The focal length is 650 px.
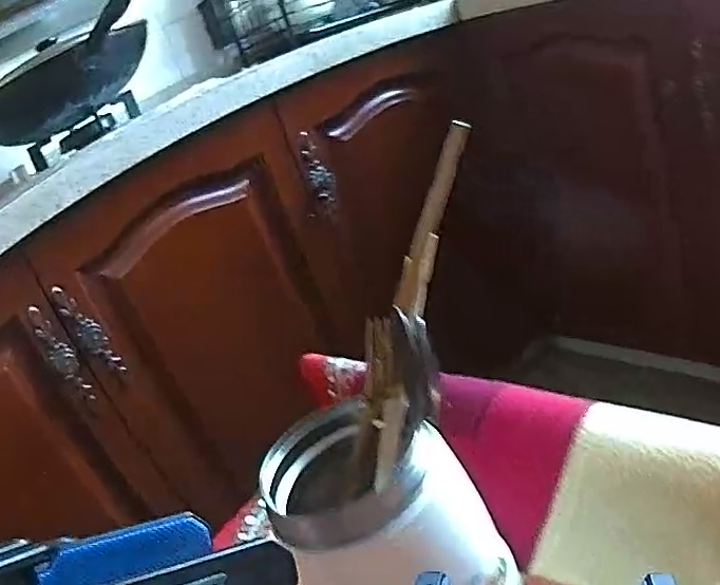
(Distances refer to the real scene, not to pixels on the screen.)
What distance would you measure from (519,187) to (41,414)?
86.9cm

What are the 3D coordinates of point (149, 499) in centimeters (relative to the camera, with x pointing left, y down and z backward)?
(29.9, 26.2, -83.0)

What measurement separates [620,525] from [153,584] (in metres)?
0.252

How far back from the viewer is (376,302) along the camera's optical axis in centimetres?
105.5

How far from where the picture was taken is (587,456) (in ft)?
1.070

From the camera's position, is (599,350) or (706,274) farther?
(599,350)

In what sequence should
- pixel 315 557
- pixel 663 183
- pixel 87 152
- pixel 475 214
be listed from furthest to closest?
pixel 475 214 → pixel 663 183 → pixel 87 152 → pixel 315 557

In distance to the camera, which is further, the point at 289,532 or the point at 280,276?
the point at 280,276

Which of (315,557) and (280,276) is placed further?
(280,276)

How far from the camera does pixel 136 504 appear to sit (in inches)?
32.21

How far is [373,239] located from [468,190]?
23.3cm

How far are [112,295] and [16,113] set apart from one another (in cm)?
35.7

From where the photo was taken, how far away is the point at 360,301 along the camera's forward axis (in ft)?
3.397

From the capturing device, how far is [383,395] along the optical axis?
29.4cm

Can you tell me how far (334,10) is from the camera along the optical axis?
1.297 m

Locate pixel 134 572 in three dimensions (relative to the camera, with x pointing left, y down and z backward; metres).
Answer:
(0.075, 0.081, -0.183)

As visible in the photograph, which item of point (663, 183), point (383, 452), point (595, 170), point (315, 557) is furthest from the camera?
point (595, 170)

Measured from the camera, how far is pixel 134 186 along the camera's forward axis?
2.600 ft

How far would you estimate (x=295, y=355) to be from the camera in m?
0.968

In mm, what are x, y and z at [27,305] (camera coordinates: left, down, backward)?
(406, -5, -721)

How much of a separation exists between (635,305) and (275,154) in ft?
2.233

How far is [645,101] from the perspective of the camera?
88.6cm
